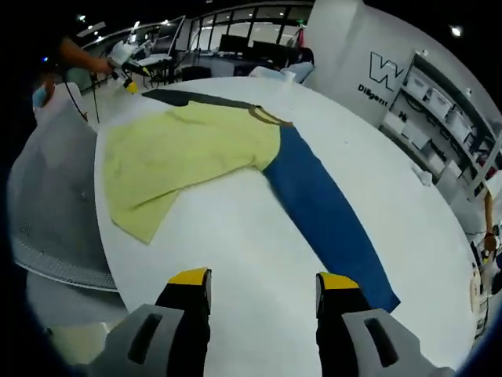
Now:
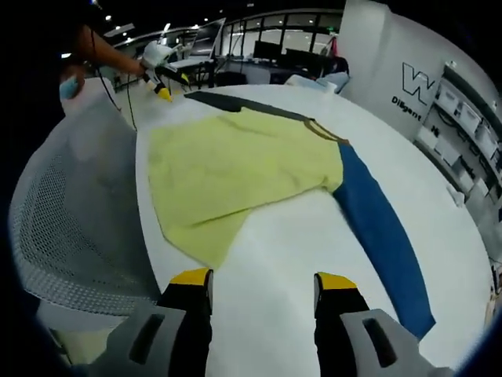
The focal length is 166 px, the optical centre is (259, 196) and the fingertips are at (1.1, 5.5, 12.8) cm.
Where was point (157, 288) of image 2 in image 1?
[107, 266]
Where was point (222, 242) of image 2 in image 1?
[155, 220]
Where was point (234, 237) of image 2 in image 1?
[165, 215]
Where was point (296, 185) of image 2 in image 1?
[222, 166]
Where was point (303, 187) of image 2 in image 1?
[230, 167]
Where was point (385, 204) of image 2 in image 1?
[326, 179]
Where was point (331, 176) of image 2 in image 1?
[260, 155]
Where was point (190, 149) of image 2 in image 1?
[138, 143]
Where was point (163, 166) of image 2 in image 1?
[116, 160]
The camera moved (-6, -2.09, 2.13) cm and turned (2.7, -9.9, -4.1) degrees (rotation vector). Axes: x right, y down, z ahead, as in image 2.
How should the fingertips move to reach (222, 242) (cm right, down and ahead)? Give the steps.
In image 1: (155, 220)
Lens distortion: too large to triangulate
Depth ≈ 17.1 cm
Right of the camera ≈ -4.0 cm
Down from the camera ≈ 5.0 cm
Offset = (right, down, depth) − fingertips = (-4.0, 5.0, 17.1) − (1.1, 5.5, 12.8) = (-5.1, -0.5, 4.3) cm
Would closing now pinch that exact spot? no
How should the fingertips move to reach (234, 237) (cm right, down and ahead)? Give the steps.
In image 1: (165, 215)
Lens distortion: too large to triangulate
Depth ≈ 17.9 cm
Right of the camera ≈ -2.9 cm
Down from the camera ≈ 4.6 cm
Offset = (right, down, depth) − fingertips = (-2.9, 4.6, 17.9) − (1.1, 5.5, 12.8) = (-4.0, -0.9, 5.1) cm
Would closing now pinch that exact spot? no
